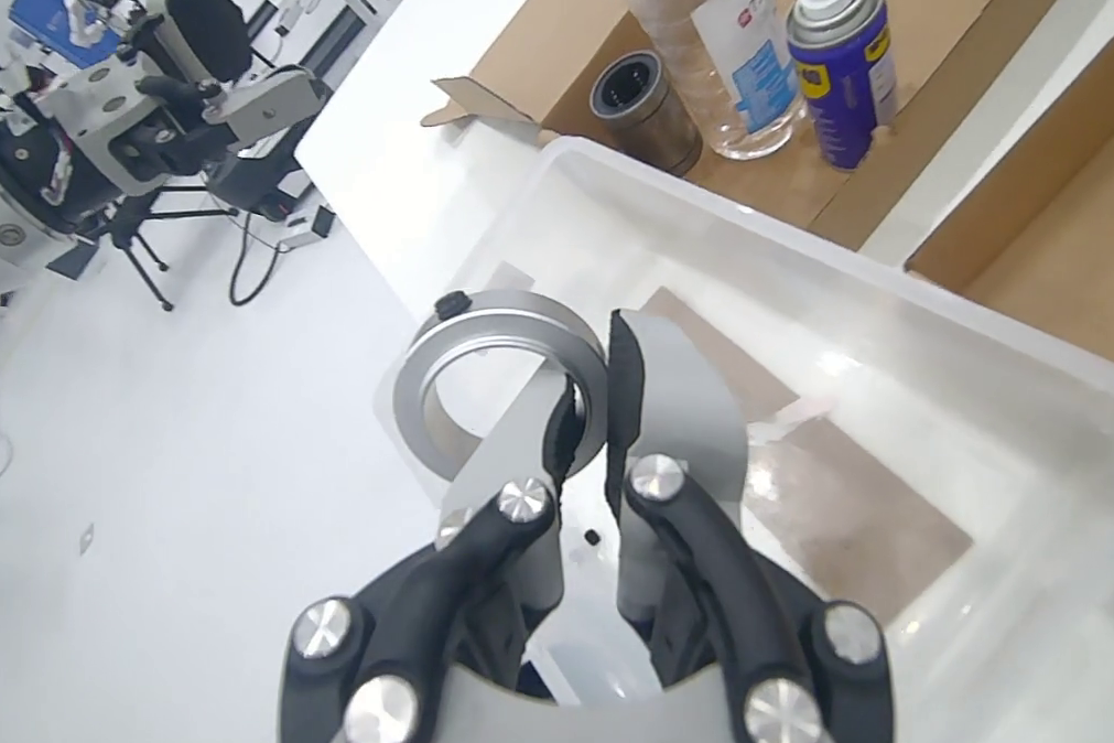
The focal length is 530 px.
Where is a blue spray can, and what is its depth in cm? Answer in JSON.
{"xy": [837, 28], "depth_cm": 22.5}
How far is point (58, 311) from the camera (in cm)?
396.3
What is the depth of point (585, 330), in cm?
12.2
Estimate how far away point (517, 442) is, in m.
0.101
